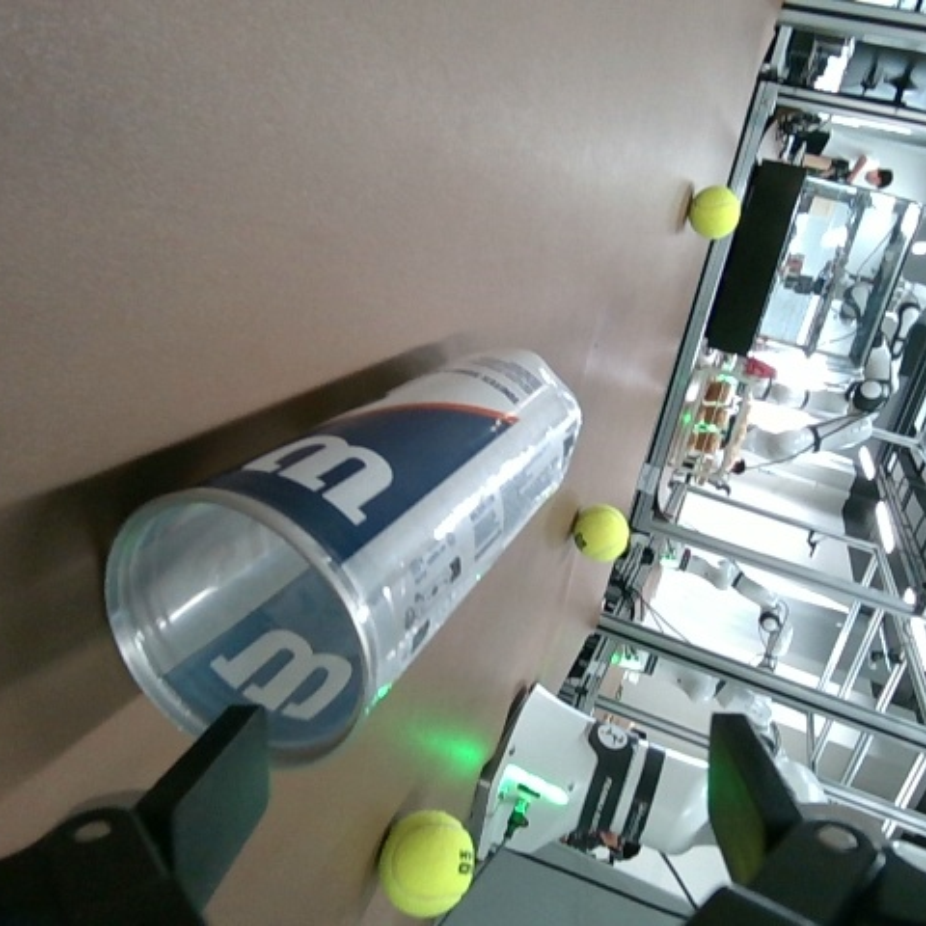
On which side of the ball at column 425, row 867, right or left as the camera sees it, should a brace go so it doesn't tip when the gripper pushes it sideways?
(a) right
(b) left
(b) left
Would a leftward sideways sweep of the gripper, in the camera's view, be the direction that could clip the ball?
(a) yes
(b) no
(a) yes
